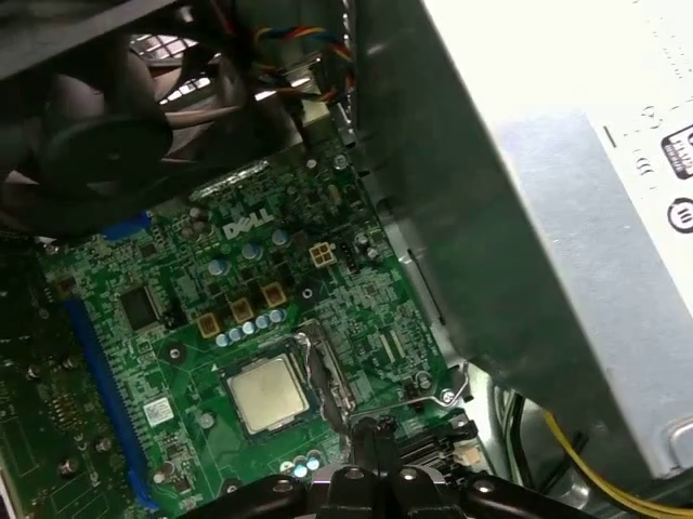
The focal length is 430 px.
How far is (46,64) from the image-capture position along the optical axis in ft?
0.275

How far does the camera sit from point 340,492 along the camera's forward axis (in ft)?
0.317

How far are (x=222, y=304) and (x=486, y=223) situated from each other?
0.157m

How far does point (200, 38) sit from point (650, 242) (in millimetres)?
102

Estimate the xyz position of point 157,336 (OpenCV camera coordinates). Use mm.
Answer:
(-97, 37, 222)

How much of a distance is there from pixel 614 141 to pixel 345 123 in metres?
0.171

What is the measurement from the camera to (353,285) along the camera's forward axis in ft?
0.725

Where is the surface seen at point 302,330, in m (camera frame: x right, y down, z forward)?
(-0.021, 0.033, 0.218)

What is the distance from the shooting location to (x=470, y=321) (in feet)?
0.549

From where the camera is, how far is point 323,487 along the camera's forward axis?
104 mm

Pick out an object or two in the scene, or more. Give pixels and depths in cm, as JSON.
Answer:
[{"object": "grey power-supply box", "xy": [606, 216], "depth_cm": 7.9}]

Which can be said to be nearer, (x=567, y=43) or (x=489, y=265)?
(x=567, y=43)

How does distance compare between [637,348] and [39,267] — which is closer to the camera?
[637,348]

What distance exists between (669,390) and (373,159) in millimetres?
167

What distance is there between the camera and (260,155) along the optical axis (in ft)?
0.555

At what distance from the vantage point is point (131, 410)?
0.720ft

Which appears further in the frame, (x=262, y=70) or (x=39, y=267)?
(x=39, y=267)

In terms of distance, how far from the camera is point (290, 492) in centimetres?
10.2
